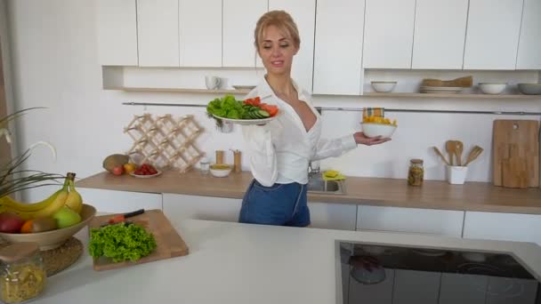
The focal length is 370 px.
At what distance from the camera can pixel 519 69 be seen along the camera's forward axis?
191cm

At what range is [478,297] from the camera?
2.78 ft

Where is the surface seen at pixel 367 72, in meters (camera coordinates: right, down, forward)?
(0.59, -0.48, 2.24)

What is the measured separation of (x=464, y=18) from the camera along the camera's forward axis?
1.88 m

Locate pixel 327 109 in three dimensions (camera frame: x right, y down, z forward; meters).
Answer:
(0.35, -0.26, 2.32)

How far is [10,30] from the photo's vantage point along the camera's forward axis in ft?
8.28

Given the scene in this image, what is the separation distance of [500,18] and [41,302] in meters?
2.19

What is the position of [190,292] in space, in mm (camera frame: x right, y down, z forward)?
(-170, 299, 794)

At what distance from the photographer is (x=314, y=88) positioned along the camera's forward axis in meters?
2.01

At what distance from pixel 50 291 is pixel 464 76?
85.4 inches

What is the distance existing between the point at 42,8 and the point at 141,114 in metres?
0.96

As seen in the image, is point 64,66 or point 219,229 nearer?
point 219,229

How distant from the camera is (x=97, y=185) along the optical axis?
2.05 m

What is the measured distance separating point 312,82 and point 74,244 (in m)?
1.42

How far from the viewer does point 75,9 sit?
2.46 meters

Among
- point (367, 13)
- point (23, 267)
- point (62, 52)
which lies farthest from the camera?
point (62, 52)

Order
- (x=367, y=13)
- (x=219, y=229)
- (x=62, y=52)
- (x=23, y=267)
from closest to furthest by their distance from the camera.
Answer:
(x=23, y=267) → (x=219, y=229) → (x=367, y=13) → (x=62, y=52)

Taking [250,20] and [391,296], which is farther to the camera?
[250,20]

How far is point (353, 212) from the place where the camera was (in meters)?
1.86

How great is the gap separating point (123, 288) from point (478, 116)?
84.9 inches

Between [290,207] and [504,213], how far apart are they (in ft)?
3.60

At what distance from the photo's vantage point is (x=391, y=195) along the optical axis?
1.90 meters
